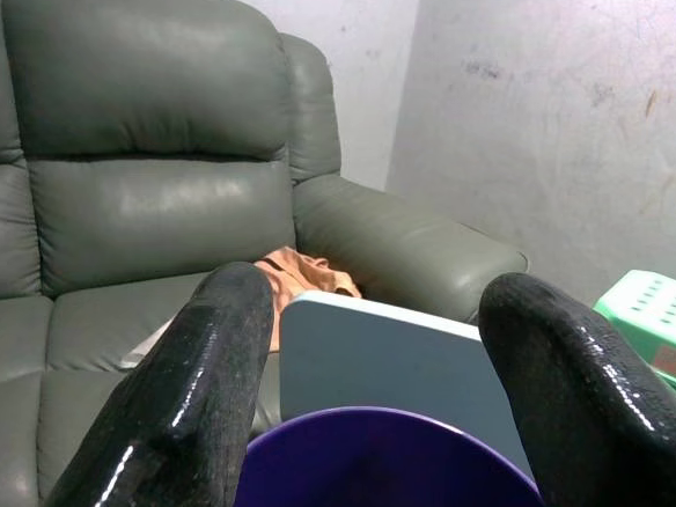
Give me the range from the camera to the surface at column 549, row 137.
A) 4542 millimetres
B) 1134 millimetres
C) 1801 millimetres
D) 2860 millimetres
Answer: B) 1134 millimetres
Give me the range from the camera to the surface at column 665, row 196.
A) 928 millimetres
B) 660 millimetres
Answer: A) 928 millimetres
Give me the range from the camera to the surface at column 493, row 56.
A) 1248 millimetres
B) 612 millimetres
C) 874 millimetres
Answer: A) 1248 millimetres
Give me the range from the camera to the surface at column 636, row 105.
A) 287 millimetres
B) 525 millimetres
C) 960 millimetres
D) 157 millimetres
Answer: C) 960 millimetres
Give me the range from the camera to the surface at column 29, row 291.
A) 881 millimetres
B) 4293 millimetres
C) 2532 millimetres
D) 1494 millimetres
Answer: A) 881 millimetres
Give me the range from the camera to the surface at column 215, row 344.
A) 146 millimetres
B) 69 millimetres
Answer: B) 69 millimetres
